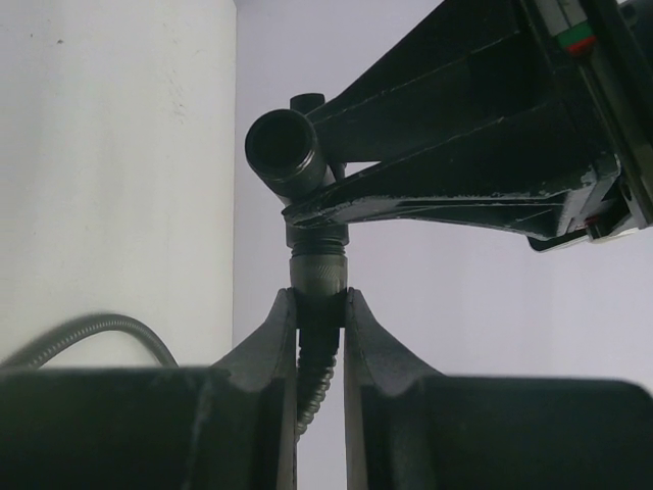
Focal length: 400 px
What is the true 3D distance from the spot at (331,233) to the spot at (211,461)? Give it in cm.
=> Approximately 10.8 cm.
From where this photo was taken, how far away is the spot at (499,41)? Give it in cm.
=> Approximately 10.0 cm.
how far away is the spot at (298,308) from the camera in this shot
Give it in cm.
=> Approximately 13.2 cm.
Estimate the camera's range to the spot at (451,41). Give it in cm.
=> Approximately 10.5 cm.
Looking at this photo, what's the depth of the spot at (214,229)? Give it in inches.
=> Approximately 24.2 in.
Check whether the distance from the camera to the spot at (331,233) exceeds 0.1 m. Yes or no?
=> Yes.
